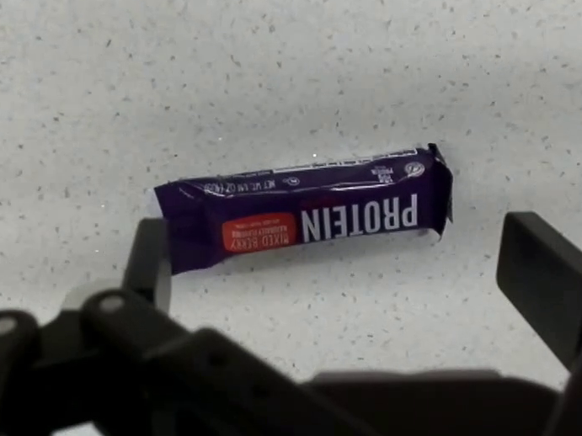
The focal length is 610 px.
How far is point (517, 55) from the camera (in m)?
0.291
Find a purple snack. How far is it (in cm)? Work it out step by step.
Position in the image: (248, 212)
Edges: (300, 166), (312, 241)
Size in pixels = √((312 − 300)² + (241 − 166)²) = 76 px
True size ≈ 3.7 cm
Depth = focal length × true size ÷ size in pixels = 610 × 3.7 ÷ 76 = 29.7 cm
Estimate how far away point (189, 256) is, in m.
0.302
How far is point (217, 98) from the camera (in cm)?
28.7
